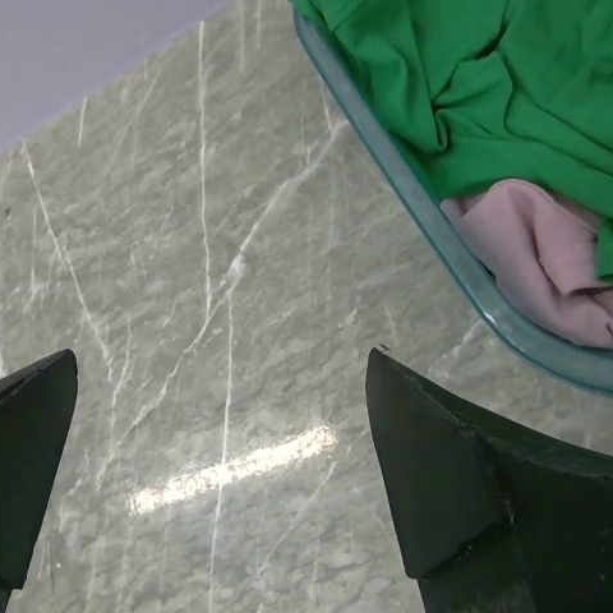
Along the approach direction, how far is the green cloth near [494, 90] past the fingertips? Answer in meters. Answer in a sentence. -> To be level with the green cloth near [494, 90], the gripper must still advance 0.216 m.
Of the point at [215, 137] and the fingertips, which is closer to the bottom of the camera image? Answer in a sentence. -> The fingertips are nearer the bottom of the camera image than the point at [215, 137].
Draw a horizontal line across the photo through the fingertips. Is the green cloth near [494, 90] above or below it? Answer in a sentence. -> The green cloth near [494, 90] appears above the fingertips in the photo.
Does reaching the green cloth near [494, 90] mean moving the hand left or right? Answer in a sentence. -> The green cloth near [494, 90] lies to the gripper's right.
